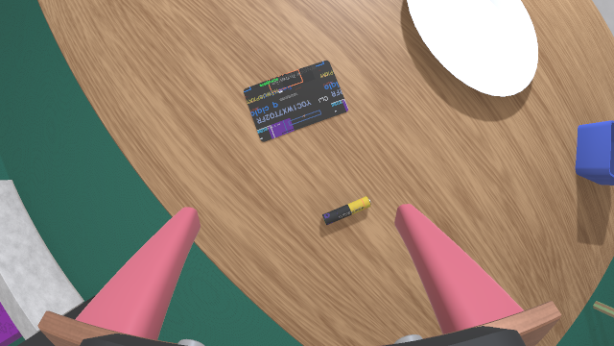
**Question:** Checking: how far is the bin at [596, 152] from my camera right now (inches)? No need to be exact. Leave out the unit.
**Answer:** 9

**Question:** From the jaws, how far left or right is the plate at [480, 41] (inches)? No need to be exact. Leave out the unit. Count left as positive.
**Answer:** -8

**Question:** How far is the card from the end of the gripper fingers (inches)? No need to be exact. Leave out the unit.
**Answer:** 7

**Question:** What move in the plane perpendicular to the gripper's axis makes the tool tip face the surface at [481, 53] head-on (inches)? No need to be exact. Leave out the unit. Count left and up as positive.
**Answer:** (-8, 2)

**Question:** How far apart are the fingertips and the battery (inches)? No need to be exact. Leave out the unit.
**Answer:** 6

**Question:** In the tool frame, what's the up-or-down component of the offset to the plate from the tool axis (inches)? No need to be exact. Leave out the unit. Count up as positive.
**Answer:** 3

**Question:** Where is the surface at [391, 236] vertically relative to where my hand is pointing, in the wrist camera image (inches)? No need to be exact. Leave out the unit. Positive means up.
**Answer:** -4

